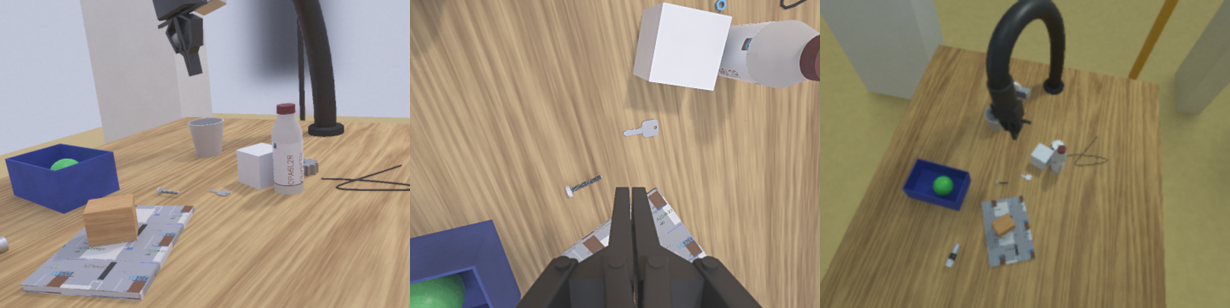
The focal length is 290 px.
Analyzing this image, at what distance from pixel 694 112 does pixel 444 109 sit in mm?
262

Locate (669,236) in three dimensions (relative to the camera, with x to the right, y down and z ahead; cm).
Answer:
(7.1, 10.8, 38.4)

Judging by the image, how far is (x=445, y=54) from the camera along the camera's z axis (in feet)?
0.904

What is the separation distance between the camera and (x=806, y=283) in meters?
0.478

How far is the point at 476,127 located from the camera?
303 mm

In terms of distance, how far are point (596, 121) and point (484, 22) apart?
14.0cm

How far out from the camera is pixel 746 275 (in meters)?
0.448

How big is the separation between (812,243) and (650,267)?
1.585ft

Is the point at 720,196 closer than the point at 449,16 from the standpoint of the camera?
No

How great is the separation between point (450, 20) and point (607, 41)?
14.3 centimetres

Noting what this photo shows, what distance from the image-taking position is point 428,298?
29.7 cm

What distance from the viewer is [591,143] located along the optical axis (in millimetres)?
330

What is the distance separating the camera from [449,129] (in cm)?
29.9

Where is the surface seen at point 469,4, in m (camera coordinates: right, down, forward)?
(-0.130, -0.133, 0.265)

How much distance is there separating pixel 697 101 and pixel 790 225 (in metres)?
0.249

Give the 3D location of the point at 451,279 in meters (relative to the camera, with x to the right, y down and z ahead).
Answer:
(-0.177, 0.135, 0.320)

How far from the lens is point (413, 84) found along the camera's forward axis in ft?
0.919

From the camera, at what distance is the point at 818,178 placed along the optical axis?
40.4 cm

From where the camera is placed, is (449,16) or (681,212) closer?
(449,16)

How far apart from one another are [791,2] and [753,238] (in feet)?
1.000
